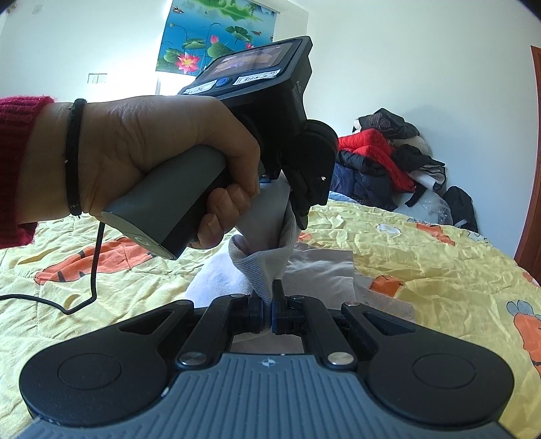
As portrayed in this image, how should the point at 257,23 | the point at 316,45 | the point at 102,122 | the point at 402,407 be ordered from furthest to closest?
the point at 316,45, the point at 257,23, the point at 102,122, the point at 402,407

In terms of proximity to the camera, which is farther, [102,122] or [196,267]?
[196,267]

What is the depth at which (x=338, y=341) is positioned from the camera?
64 mm

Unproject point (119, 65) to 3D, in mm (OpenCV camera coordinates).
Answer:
(-1281, -1402, 1577)

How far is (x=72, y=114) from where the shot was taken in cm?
7.9

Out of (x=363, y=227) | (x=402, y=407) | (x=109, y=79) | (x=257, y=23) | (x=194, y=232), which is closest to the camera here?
(x=402, y=407)

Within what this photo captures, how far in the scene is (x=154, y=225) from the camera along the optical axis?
10.0cm

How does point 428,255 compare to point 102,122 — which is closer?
point 102,122

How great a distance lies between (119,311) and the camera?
0.660 ft

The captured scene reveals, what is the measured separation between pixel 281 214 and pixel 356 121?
1.958m

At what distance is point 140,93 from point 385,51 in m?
2.327

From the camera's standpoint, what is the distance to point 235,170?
0.143m

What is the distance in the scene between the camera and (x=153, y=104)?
9.5 centimetres

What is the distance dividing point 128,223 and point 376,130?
66.82 inches

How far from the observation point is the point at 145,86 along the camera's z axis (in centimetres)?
180.6

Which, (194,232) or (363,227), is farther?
(363,227)

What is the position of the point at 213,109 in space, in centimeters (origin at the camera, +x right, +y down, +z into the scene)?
(-2.6, -5.8, 11.4)

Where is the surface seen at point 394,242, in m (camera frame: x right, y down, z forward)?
(0.261, 0.035, 0.470)

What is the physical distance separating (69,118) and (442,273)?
48.6cm

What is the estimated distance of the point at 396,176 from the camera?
148.3 cm

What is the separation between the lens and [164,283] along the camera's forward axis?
0.261 metres

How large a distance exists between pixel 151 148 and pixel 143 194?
0.073 feet

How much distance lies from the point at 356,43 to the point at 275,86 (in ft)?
9.283
